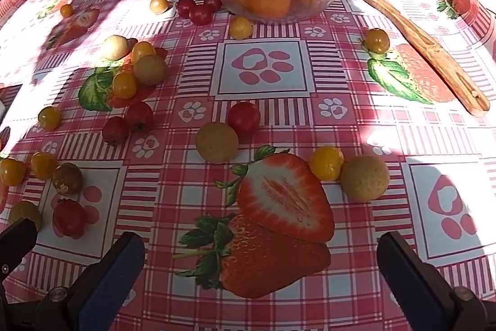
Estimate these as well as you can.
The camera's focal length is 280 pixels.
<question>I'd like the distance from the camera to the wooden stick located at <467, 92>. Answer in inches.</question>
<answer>About 7.0 in.</answer>
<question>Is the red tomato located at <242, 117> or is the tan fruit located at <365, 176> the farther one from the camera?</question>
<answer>That's the red tomato.</answer>
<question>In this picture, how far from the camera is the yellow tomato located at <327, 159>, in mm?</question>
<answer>Close to 145 mm.</answer>
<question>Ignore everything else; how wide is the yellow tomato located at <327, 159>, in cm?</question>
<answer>1.7 cm, roughly.</answer>
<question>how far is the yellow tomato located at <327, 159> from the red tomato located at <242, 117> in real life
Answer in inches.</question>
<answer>The distance is about 2.2 in.</answer>
